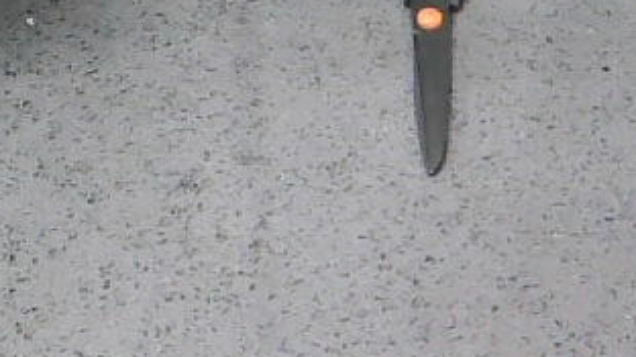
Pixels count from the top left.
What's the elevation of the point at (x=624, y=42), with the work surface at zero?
approximately 0.0cm
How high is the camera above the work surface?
approximately 25.2cm
